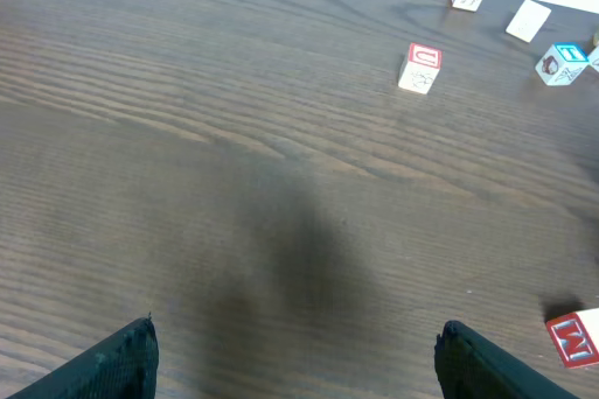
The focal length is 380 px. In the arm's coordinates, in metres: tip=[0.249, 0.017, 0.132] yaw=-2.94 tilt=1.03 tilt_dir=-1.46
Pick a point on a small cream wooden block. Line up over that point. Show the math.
Small cream wooden block: pixel (420, 67)
Spot straight below the gripper: (261, 397)
Error right in the picture ≈ 0.129 m
Error up in the picture ≈ 0.270 m
Picture right, in the arm's axes = (cos(yaw), sin(yaw)) = (cos(-2.94), sin(-2.94)) = (-0.980, -0.200)
Picture up, in the arm's axes = (-sin(yaw), cos(yaw)) = (0.200, -0.980)
Move = error right × picture right + error up × picture up = 0.129 × (-0.980, -0.200) + 0.270 × (0.200, -0.980) = (-0.072, -0.290) m
New position = tip + move = (0.249, 0.017) + (-0.072, -0.290) = (0.177, -0.273) m
Distance to move = √((-0.072)² + (-0.290)²) = 0.299 m
Lined up before the move (within 0.02 m)? 0.299 ≥ 0.02, so no
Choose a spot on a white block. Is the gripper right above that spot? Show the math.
White block: pixel (564, 61)
Spot straight below the gripper: (261, 397)
Error right in the picture ≈ 0.286 m
Error up in the picture ≈ 0.304 m
Picture right, in the arm's axes = (cos(yaw), sin(yaw)) = (cos(-2.94), sin(-2.94)) = (-0.980, -0.200)
Picture up, in the arm's axes = (-sin(yaw), cos(yaw)) = (0.200, -0.980)
Move = error right × picture right + error up × picture up = 0.286 × (-0.980, -0.200) + 0.304 × (0.200, -0.980) = (-0.219, -0.355) m
New position = tip + move = (0.249, 0.017) + (-0.219, -0.355) = (0.030, -0.338) m
Distance to move = √((-0.219)² + (-0.355)²) = 0.417 m
Lined up (within 0.02 m)? 0.417 ≥ 0.02, so no
